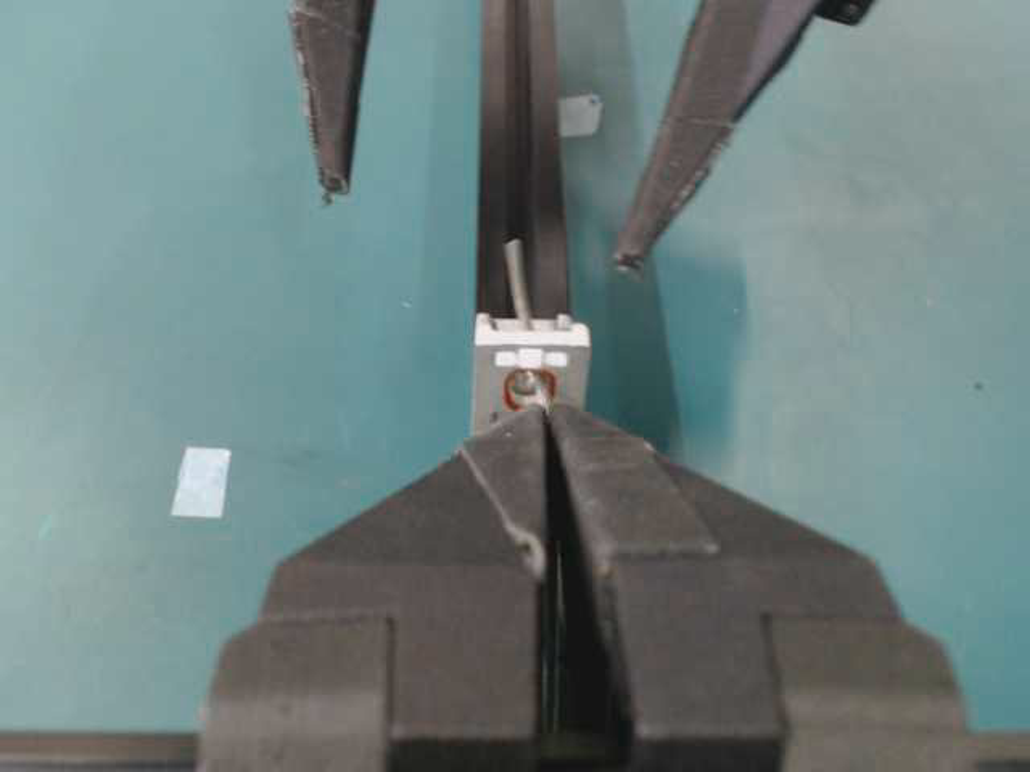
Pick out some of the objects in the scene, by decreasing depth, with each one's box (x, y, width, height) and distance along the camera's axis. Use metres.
1. white tape piece: [558, 93, 46, 45]; 0.311 m
2. black metal rail: [476, 0, 94, 318]; 0.244 m
3. white tape piece: [171, 447, 61, 72]; 0.228 m
4. white tape piece: [494, 351, 24, 17]; 0.173 m
5. white terminal block: [472, 314, 119, 120]; 0.171 m
6. white tape piece: [518, 347, 26, 23]; 0.171 m

